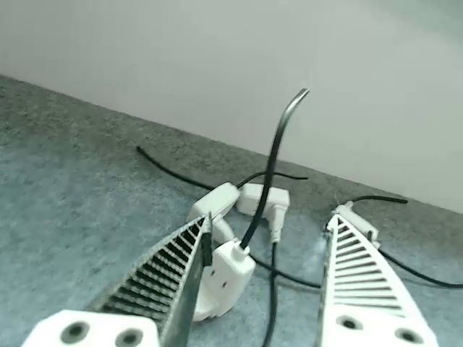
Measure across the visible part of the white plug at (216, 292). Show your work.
Real span ≈ 6.2 cm
Opposite edges: (202, 320), (241, 248)
Span in pixels = √((241 - 202)² + (320 - 248)²) = 82 px
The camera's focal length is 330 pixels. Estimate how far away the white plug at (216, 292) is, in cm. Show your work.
Distance = focal length · real span / span in pixels = 330 · 6.2 / 82 = 25.0 cm
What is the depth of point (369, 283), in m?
0.09
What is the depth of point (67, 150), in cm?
33.8
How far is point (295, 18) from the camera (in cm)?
34.7
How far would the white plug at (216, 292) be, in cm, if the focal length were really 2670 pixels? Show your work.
Distance = focal length · real span / span in pixels = 2670 · 6.2 / 82 = 201.9 cm
